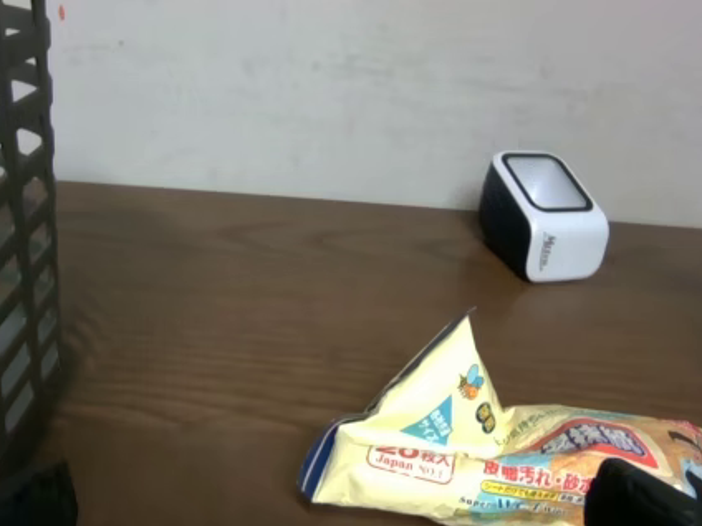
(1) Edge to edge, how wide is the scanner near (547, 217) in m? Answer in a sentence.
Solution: For the scanner near (547, 217), the width is 0.120 m.
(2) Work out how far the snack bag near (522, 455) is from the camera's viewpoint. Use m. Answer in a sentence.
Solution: In camera coordinates, the snack bag near (522, 455) has a depth of 0.247 m.
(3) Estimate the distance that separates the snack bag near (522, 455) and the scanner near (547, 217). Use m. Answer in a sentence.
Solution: The direct distance between the snack bag near (522, 455) and the scanner near (547, 217) works out to 0.289 m.
